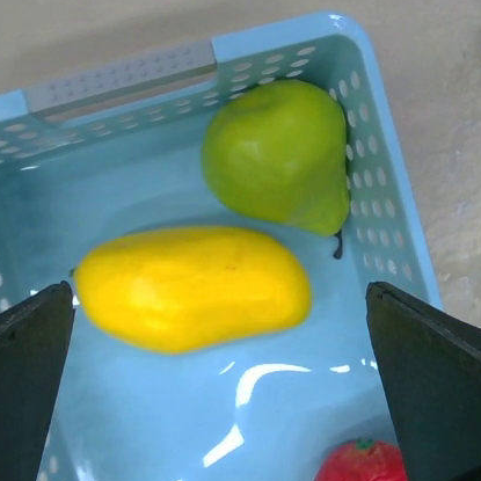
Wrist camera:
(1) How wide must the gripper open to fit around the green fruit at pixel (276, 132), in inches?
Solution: 2.7 inches
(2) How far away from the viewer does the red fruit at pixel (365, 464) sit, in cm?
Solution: 25.0 centimeters
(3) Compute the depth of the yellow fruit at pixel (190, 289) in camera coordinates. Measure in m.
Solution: 0.238 meters
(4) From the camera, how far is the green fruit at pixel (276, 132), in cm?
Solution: 22.2 centimeters
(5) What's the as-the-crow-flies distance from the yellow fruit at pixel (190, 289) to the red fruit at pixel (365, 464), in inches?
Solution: 4.9 inches
